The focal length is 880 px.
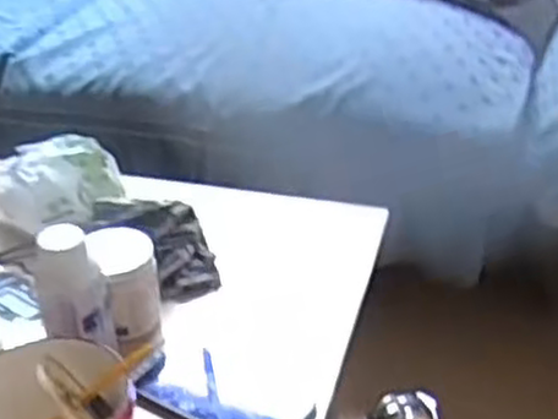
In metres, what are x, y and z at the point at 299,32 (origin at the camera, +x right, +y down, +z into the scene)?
(0.037, -0.318, 1.597)

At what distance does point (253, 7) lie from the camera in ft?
5.433

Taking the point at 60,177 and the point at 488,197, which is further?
the point at 488,197

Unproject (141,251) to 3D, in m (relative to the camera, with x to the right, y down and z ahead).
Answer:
(-0.126, 0.039, 0.803)

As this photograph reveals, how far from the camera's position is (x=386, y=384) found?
5.254 ft

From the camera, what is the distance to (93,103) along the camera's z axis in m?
1.615

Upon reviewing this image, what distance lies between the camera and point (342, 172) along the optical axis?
1486 millimetres

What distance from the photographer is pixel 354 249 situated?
0.946m

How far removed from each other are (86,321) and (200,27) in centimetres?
100.8

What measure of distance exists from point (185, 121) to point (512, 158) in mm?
555

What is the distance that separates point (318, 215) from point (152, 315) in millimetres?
260

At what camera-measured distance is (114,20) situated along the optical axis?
5.831 ft

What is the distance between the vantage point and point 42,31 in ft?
5.938

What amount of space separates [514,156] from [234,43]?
21.06 inches

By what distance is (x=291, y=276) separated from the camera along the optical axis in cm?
93.6

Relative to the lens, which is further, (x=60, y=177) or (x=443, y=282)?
(x=443, y=282)

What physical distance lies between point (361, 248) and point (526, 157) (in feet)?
1.859

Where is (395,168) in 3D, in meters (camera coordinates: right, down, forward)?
(0.195, -0.067, 1.466)

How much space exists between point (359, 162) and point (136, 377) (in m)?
0.796

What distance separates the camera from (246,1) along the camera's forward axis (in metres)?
1.690
